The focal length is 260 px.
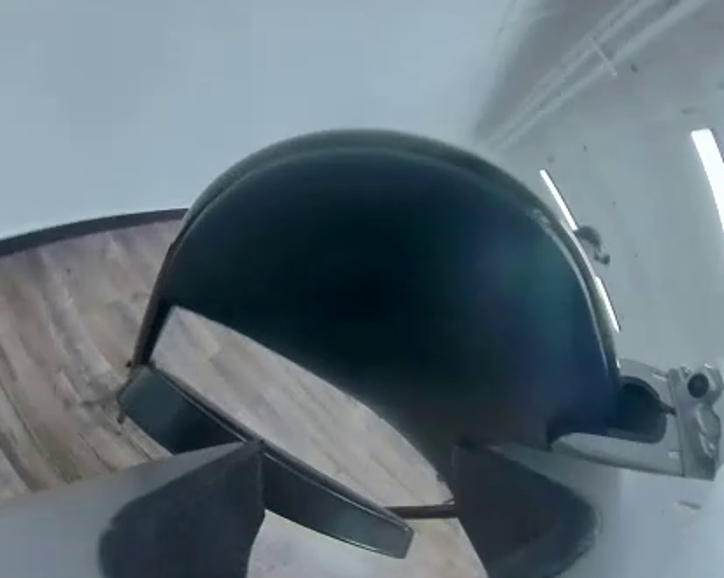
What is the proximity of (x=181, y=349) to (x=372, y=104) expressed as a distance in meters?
1.659

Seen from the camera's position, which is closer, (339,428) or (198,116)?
(198,116)

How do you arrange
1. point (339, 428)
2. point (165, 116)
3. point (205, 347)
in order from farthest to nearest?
point (339, 428) > point (205, 347) > point (165, 116)

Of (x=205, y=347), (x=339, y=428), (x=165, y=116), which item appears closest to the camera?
(x=165, y=116)

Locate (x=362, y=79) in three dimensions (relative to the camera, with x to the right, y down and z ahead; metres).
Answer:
(0.001, -1.059, 1.167)

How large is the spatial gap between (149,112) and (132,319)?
65.8cm

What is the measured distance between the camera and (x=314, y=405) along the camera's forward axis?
119.0 cm

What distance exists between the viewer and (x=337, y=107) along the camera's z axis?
129.6cm

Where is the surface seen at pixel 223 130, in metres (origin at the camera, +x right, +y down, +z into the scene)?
(-0.533, -0.629, 0.897)

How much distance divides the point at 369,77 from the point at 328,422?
1.752 m

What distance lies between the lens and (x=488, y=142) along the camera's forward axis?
4401 mm

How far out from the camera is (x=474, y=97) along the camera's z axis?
7.861 feet

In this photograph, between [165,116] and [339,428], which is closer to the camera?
[165,116]

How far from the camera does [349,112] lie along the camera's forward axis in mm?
1431

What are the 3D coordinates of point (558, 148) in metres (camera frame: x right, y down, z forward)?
(3.168, -2.366, 3.531)

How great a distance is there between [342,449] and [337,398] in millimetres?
277

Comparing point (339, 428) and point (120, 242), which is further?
point (339, 428)

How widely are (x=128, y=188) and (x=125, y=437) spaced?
829 mm

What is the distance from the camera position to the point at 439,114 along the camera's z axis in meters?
2.361

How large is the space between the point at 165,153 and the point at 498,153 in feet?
17.617

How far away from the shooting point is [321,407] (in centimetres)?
121.4

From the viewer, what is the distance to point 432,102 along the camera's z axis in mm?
1975

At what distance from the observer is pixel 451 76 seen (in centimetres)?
166.8
